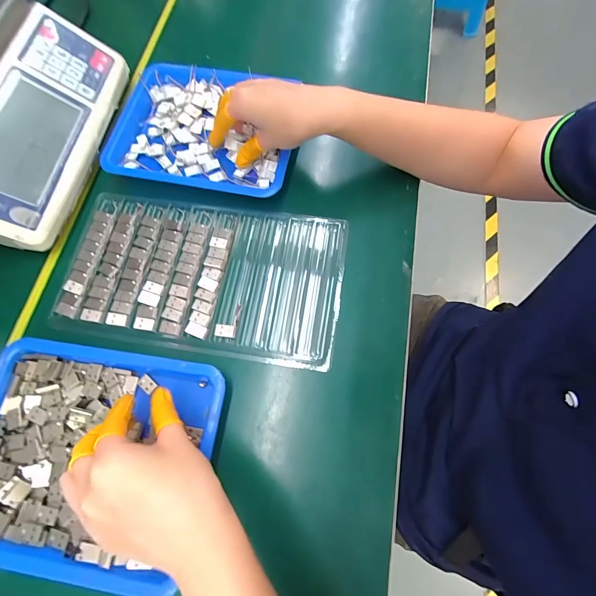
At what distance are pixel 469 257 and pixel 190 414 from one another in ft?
3.607

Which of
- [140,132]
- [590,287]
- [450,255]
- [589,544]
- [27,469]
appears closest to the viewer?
[589,544]

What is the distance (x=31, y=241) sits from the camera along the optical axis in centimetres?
32.9

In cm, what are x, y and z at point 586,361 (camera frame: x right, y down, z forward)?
(19.2, 4.2, 21.0)

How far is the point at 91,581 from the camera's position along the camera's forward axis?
0.241 m

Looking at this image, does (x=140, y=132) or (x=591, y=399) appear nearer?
(x=591, y=399)

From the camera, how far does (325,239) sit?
343mm

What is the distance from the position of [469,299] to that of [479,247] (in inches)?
7.25

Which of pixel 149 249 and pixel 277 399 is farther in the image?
pixel 149 249

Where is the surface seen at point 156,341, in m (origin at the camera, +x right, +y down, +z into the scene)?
(-0.142, 0.044, 0.318)

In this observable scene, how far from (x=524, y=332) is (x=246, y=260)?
0.271 m

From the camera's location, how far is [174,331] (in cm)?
31.5

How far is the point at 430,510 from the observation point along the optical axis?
361mm

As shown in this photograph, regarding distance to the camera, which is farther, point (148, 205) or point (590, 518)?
point (148, 205)

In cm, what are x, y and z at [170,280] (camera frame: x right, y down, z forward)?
(-13.5, -1.9, 33.4)

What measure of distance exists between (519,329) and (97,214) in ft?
1.497

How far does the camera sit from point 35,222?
33.3 cm

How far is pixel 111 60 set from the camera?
399mm

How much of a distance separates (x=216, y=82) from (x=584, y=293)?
445 millimetres

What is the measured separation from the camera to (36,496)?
0.267 metres

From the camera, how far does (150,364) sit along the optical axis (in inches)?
11.31

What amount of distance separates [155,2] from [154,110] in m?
0.321

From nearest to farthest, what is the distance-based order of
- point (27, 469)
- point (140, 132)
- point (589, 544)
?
1. point (589, 544)
2. point (27, 469)
3. point (140, 132)
